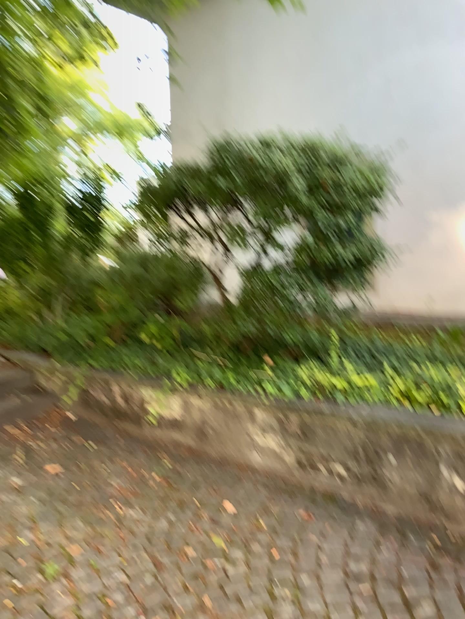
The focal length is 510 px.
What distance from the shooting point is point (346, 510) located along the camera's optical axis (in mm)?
2500

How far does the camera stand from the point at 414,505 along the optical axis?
2346 mm

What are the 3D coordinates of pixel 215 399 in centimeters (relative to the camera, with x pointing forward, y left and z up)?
(324, 10, -61)

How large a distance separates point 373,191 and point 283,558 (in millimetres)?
1941

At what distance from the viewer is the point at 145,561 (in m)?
2.16

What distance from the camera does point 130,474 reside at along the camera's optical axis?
9.91 ft

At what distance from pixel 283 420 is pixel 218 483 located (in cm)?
51

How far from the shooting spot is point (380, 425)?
95.8 inches

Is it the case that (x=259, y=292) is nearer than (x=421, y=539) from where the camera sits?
No

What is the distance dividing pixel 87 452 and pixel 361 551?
1903mm

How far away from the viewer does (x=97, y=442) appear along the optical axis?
3520mm

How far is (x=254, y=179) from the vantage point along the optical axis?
300 cm

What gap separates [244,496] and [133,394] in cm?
140

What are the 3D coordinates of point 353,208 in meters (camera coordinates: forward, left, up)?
(2.82, -0.67, 0.52)

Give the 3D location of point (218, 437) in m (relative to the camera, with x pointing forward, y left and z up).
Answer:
(3.19, 0.08, -0.84)

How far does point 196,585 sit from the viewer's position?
2.00 m

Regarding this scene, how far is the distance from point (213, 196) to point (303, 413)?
1.47 meters

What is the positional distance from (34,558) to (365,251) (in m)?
2.21

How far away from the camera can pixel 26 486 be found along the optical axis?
2875 mm
